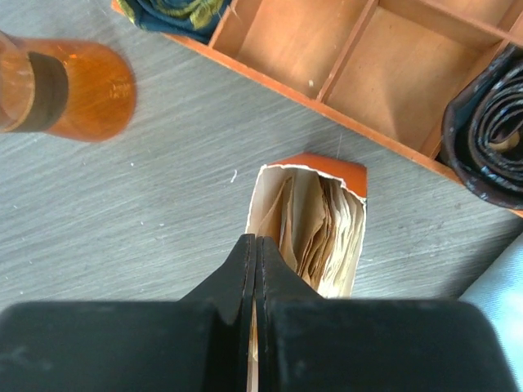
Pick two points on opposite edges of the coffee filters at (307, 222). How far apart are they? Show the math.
Actual span ≈ 5.7 cm
Edges: (250, 210), (363, 235)
Span in the image = √((363 − 250)² + (235 − 210)²) = 116 px
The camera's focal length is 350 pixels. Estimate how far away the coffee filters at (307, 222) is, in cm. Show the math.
Distance = focal length × actual span / span in the image = 350 × 5.7 / 116 = 17.2 cm
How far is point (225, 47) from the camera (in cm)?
26.4
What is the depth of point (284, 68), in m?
0.28
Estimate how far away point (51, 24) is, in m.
0.33
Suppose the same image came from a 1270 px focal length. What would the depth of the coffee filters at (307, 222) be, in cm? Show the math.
Distance = focal length × actual span / span in the image = 1270 × 5.7 / 116 = 62.4 cm
